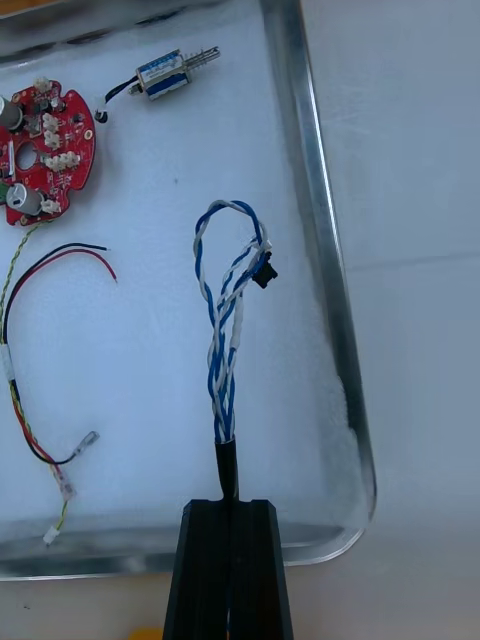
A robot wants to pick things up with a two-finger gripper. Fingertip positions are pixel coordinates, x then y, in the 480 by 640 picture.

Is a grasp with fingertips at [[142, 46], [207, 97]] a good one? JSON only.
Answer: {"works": true}

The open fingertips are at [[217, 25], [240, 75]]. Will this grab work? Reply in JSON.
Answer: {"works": false, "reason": "misses"}

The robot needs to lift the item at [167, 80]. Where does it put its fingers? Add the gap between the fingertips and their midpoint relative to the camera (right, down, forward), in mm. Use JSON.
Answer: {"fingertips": [[170, 47], [190, 97]], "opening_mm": 37, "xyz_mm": [-32, -156, 247]}

